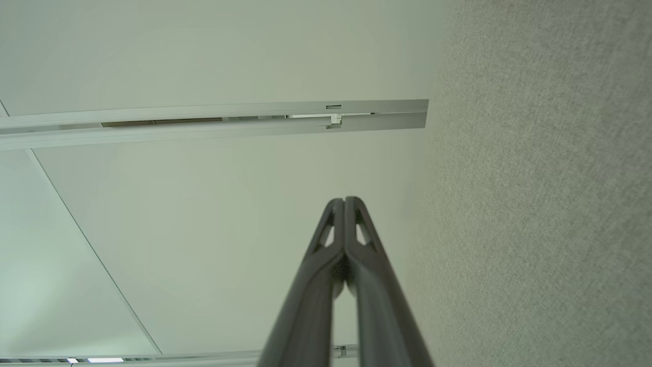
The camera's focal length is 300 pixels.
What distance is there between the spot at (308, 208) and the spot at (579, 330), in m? About 0.759 m apart.
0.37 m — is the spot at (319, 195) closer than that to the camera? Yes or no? no
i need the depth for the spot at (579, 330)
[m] Somewhere near 0.155 m.
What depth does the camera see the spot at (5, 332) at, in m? That's 1.234 m.
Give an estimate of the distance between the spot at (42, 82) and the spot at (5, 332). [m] That's roughly 1.234 m.
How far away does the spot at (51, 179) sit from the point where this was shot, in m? 0.832 m.
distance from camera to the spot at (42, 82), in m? Its depth is about 0.685 m.
